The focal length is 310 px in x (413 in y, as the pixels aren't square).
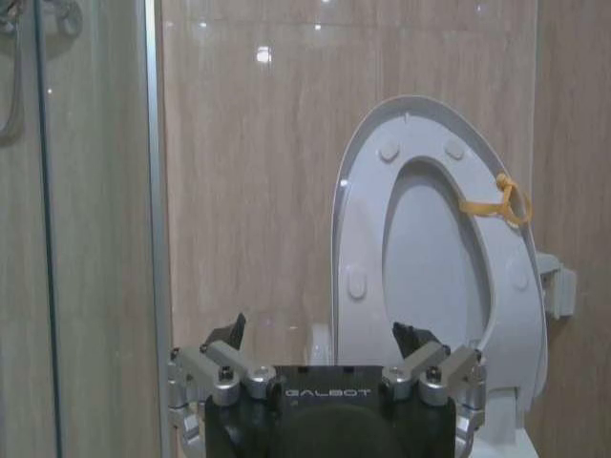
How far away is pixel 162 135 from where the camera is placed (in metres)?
0.804

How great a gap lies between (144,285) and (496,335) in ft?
2.579

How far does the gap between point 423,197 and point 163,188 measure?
63.6 cm

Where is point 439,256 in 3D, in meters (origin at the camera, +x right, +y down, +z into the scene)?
(0.253, 0.033, 0.595)

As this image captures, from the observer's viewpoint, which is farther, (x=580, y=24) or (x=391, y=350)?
(x=580, y=24)

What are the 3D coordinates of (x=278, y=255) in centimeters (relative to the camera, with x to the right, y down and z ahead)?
(-8.4, 4.5, 85.8)

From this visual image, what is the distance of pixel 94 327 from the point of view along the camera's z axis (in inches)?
30.52

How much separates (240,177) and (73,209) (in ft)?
1.428

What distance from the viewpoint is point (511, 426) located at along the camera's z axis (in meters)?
0.563

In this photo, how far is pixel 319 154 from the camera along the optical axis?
85.4cm

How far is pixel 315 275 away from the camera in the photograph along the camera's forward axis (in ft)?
2.854

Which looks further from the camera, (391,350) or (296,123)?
(296,123)

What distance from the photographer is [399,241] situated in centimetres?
58.6

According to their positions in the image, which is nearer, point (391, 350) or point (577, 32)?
point (391, 350)

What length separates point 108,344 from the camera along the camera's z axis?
77.0 centimetres

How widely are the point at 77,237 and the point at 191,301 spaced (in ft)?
1.033

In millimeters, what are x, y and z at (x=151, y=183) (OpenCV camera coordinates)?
(-402, -96, 787)

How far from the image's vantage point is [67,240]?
799 mm

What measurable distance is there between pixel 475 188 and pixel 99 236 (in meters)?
0.885

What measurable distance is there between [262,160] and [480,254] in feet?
1.815

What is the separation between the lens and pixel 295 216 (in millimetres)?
857
